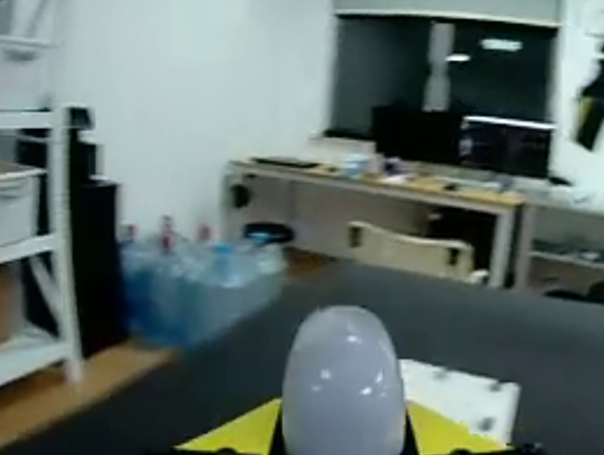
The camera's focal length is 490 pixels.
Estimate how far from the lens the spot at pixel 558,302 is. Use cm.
76.4 centimeters
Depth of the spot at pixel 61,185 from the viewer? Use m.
1.528 meters
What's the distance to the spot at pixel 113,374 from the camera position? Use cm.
178.0 centimeters
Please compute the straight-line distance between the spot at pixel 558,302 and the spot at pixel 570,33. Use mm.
2520 millimeters
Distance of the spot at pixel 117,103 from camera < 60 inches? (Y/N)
N
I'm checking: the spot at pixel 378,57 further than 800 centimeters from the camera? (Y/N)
N
